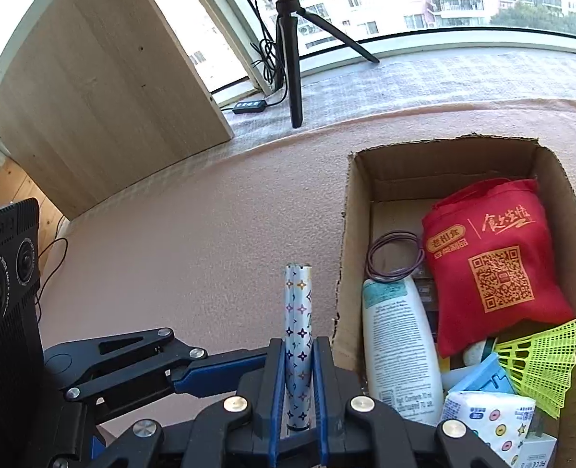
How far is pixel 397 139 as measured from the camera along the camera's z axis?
0.307 meters

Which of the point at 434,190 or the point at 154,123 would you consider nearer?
the point at 434,190

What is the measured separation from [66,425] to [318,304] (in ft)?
0.680

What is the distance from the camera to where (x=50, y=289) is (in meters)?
0.526

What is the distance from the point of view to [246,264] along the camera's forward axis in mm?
300

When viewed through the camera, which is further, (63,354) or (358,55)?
(358,55)

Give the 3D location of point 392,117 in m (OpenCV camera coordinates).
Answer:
(0.126, -0.147, 0.330)

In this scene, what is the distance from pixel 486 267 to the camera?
0.493 ft

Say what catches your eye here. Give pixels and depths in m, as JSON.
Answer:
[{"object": "white bottle", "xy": [398, 346], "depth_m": 0.167}, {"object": "black tripod", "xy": [292, 58], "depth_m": 0.347}, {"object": "yellow-green shuttlecock", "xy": [542, 360], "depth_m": 0.107}, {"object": "leaning wooden board", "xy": [105, 96], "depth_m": 0.396}, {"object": "cardboard box", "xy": [347, 235], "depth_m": 0.195}, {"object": "red bag", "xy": [494, 264], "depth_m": 0.148}]

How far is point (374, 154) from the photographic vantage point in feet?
0.744

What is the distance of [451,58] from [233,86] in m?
0.400

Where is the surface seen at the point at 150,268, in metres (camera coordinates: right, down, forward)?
(-0.188, 0.042, 0.370)

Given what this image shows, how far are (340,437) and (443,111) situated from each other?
363 mm

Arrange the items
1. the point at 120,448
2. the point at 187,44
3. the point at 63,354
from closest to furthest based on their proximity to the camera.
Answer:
the point at 120,448 → the point at 63,354 → the point at 187,44

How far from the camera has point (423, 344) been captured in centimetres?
16.2

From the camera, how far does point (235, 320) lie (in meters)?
0.270

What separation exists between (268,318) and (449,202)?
18.5 centimetres

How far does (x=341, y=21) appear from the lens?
411 mm
